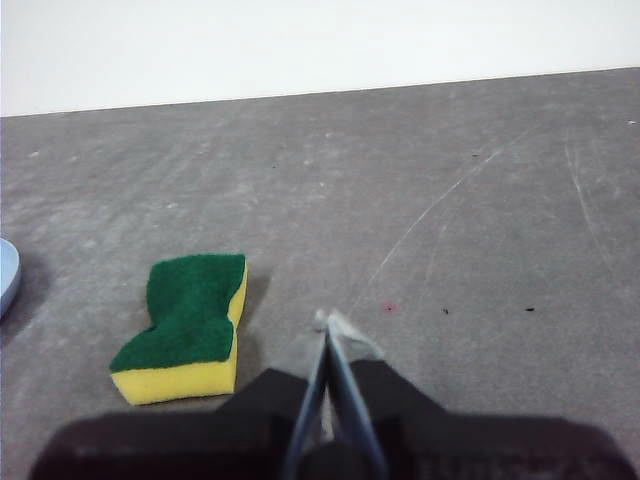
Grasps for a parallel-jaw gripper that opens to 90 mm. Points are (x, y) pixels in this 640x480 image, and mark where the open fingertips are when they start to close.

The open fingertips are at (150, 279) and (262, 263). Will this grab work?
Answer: No

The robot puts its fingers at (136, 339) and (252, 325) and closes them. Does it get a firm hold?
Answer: Yes

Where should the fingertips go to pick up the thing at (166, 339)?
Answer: [[133, 331], [262, 310]]

